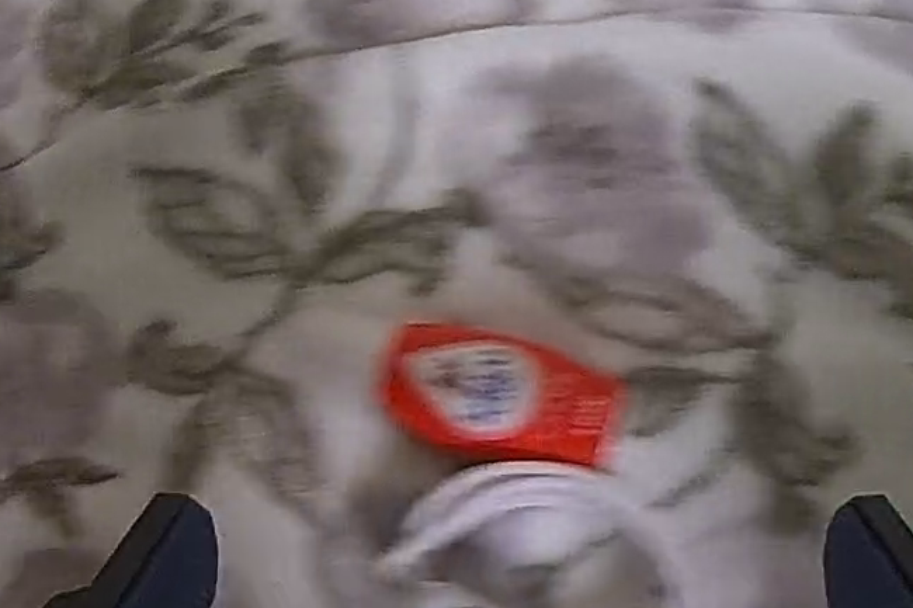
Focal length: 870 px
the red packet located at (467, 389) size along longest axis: 1.9 inches
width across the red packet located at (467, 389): 1.0 inches
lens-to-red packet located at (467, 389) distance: 7.0 inches
